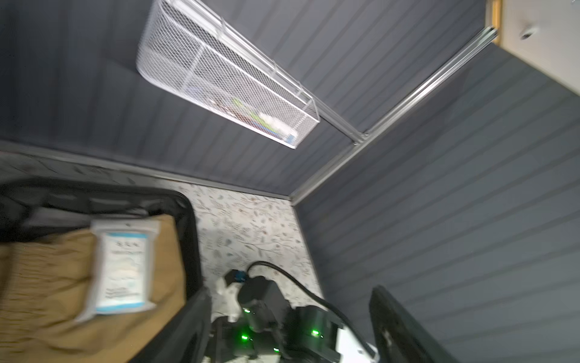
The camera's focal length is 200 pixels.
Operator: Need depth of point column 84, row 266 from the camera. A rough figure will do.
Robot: Roughly 14 inches from the viewpoint.
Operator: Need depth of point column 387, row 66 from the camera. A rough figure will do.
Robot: Roughly 25 inches from the viewpoint.
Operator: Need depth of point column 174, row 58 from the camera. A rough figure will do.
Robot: Roughly 13 inches from the viewpoint.
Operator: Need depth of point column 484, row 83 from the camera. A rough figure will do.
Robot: Roughly 25 inches from the viewpoint.
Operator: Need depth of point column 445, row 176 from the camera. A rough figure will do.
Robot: Roughly 26 inches from the viewpoint.
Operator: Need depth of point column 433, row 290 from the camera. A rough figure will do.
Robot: Roughly 25 inches from the viewpoint.
